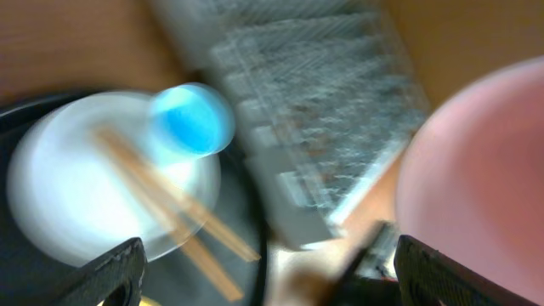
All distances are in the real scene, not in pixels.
[INFO] measured distance the spot at (378,208) to the spot at (87,92): 581 mm
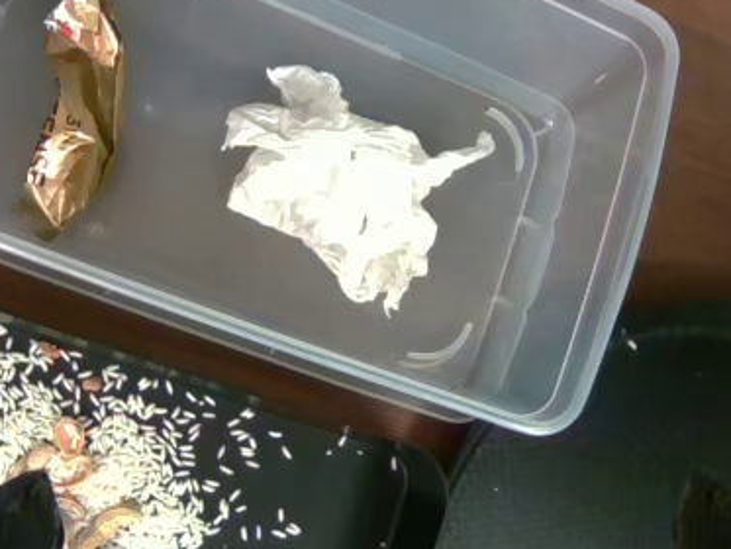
[INFO] measured distance the spot at (206,502) to the spot at (161,387): 61 mm
